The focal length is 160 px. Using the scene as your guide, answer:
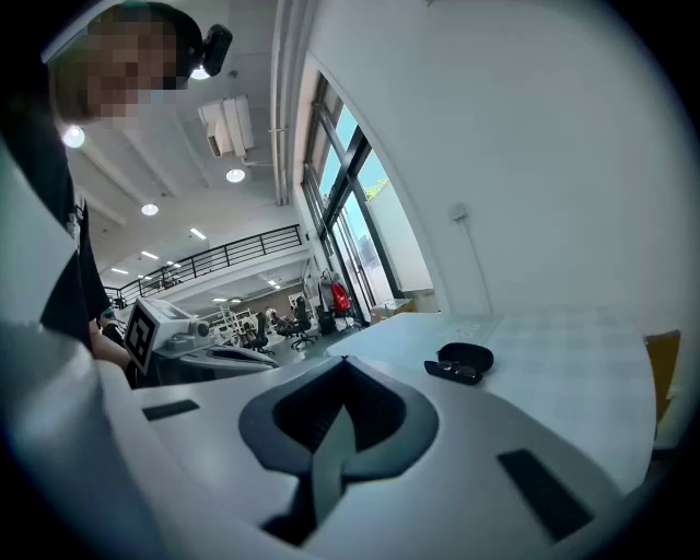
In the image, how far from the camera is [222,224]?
4421 millimetres

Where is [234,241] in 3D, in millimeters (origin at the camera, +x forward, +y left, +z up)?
(4586, 3595, 1097)

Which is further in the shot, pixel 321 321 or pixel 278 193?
pixel 278 193

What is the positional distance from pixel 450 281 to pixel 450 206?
1.593ft

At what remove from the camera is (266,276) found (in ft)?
16.796

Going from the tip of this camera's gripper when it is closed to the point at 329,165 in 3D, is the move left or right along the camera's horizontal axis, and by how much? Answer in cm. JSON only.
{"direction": "left", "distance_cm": 36.4}

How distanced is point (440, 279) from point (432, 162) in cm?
76.2

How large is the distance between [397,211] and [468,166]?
1.079m

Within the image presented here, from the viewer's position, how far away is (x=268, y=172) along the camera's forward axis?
456.2cm

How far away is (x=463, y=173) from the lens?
686 mm

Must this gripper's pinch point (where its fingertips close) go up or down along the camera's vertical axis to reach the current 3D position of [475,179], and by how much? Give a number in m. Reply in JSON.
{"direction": "up", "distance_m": 0.539}

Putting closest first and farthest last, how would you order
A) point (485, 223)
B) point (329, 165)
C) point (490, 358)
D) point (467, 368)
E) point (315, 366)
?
point (315, 366)
point (490, 358)
point (467, 368)
point (485, 223)
point (329, 165)

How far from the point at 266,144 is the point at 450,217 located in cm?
501.2

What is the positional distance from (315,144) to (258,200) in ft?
9.205

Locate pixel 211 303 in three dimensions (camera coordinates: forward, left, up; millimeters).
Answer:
(4487, 4481, -919)

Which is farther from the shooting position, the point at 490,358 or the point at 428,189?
the point at 428,189

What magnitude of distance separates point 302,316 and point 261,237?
2978 mm

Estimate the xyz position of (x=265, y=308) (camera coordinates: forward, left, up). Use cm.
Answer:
(493.8, 266.1, -107.6)

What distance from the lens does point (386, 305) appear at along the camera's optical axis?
5.835 feet

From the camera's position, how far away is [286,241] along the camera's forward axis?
16.960 ft

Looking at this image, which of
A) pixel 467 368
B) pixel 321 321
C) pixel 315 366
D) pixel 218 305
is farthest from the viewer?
pixel 218 305

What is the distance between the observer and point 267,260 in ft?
16.103

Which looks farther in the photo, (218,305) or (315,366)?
(218,305)

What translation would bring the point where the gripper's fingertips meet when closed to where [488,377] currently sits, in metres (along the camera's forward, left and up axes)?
(0.163, -0.325, -0.179)

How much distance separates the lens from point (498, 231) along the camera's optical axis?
24.70 inches

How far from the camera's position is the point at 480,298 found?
0.814 metres

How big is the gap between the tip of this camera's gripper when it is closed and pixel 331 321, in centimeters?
386.8
